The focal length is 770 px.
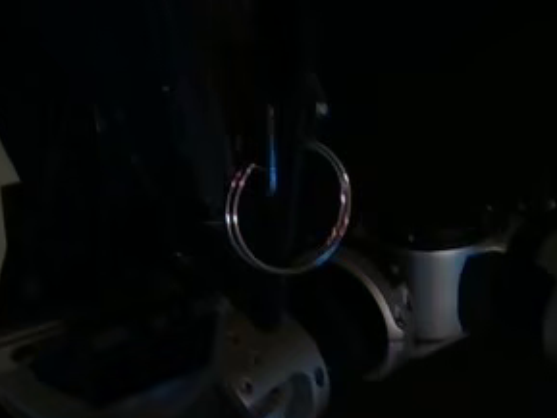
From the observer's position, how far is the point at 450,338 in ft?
1.239

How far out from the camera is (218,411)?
0.659 feet

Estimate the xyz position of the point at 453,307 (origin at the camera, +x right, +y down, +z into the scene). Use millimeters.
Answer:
(86, 49, 370)

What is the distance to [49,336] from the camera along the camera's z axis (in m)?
0.195

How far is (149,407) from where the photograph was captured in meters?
0.196

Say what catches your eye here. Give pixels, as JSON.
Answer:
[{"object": "metal ring", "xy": [288, 212]}]

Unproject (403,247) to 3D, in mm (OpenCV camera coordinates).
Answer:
(61, 19, 369)

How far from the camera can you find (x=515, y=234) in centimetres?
35.5

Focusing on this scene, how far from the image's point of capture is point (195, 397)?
199 mm

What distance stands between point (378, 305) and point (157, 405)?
0.185 meters

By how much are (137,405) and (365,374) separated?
19.4 cm

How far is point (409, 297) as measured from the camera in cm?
37.1

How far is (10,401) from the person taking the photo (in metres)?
0.200
